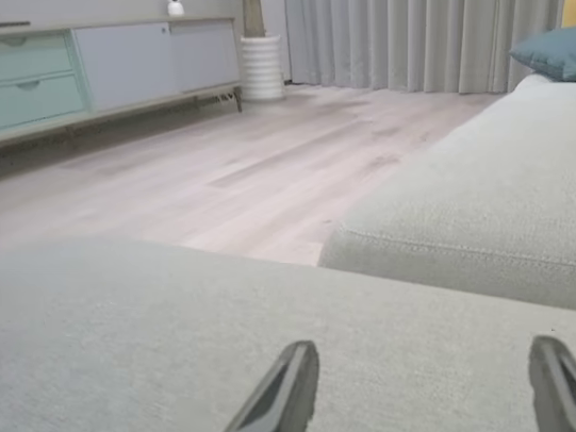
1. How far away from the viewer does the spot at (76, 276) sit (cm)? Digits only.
43.6
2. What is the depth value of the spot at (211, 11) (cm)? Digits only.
355.4
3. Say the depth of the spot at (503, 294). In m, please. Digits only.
0.470
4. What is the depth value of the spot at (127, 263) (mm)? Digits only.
458
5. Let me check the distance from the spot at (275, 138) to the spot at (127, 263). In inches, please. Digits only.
84.9
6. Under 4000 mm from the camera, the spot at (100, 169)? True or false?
true
